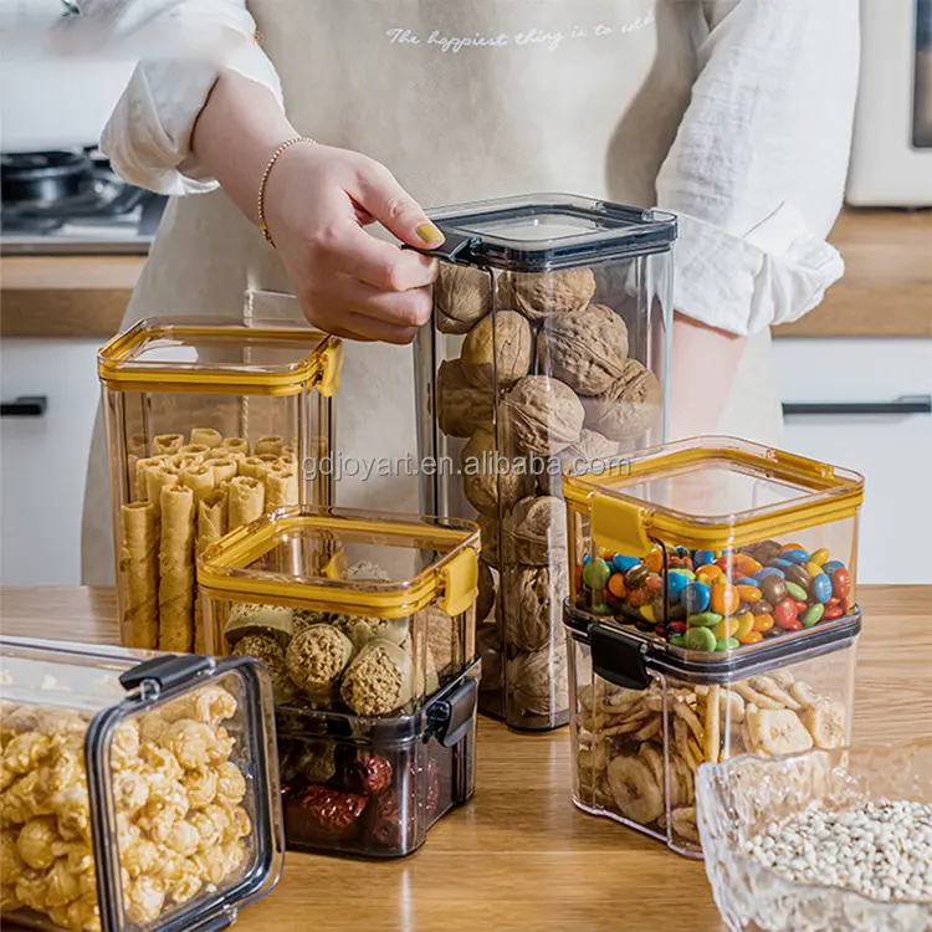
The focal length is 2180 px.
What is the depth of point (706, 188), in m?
1.20
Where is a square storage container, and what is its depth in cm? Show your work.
Pixel: (538, 403)
Endpoints: (501, 716), (561, 194)
Size in pixels = √((561 - 501)² + (716 - 194)²) = 525 px
Actual size ≈ 25.0 cm
Distance from the camera = focal length · actual size / size in pixels = 2180 · 25.0 / 525 = 103.8 cm
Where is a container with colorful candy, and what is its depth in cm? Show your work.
Pixel: (716, 542)
Endpoints: (569, 539), (855, 544)
Size in pixels = √((855 - 569)² + (544 - 539)²) = 286 px
Actual size ≈ 12.2 cm
Distance from the camera = focal length · actual size / size in pixels = 2180 · 12.2 / 286 = 93.0 cm
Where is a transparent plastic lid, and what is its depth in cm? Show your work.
Pixel: (710, 496)
Endpoints: (568, 498), (861, 488)
Size in pixels = √((861 - 568)² + (498 - 488)²) = 293 px
Actual size ≈ 13.1 cm
Distance from the camera = focal length · actual size / size in pixels = 2180 · 13.1 / 293 = 97.5 cm
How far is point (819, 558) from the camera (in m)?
0.94
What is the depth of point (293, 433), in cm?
103.6
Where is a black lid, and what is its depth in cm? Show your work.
Pixel: (697, 665)
Endpoints: (575, 638), (854, 643)
Size in pixels = √((854 - 575)² + (643 - 638)²) = 279 px
Actual size ≈ 11.8 cm
Distance from the camera = focal length · actual size / size in pixels = 2180 · 11.8 / 279 = 92.2 cm
